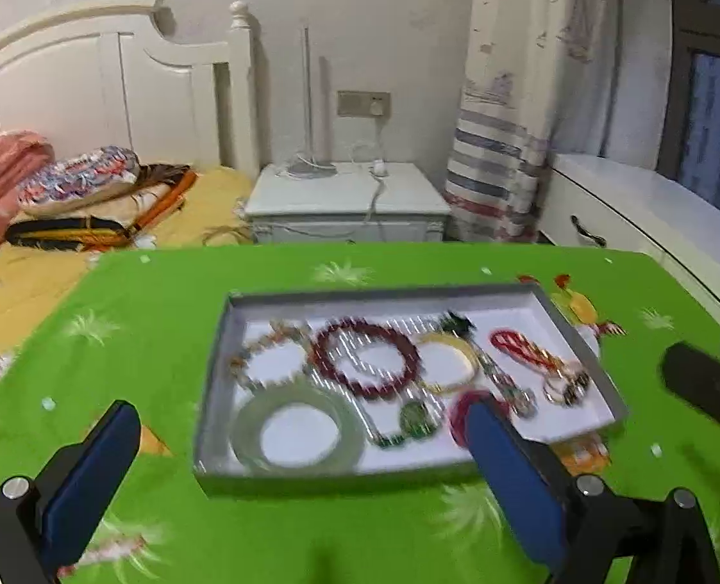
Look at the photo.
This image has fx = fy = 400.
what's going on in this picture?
a shallow tray of bracelets and other jewelry sits on a bright green patterned cloth in a bedroom, with gripper fingers in the foreground.
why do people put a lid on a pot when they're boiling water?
it keeps the heat in, so the water boils faster.
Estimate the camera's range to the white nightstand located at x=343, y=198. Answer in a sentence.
Along the camera's viewing axis, the white nightstand located at x=343, y=198 is 100.1 cm out.
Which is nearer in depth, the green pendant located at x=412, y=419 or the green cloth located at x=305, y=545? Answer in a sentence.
Depth-wise, of the green pendant located at x=412, y=419 and the green cloth located at x=305, y=545, the nearer is the green cloth.
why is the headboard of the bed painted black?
the headboard is actually white, not black.
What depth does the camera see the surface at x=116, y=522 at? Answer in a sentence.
From the look of it, the surface at x=116, y=522 is 17.4 cm from the camera.
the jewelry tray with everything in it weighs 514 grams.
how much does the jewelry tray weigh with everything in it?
514 grams
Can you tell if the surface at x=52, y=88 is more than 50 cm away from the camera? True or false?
True.
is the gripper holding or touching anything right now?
nothing that can be seen
